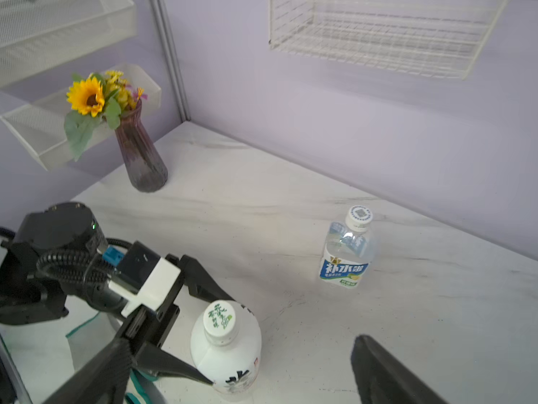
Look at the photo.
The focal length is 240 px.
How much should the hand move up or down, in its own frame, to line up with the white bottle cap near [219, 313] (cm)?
Move the gripper 8.1 cm down.
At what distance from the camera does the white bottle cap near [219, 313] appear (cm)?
It's roughly 21.3 cm from the lens.
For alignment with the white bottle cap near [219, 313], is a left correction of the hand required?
Yes.
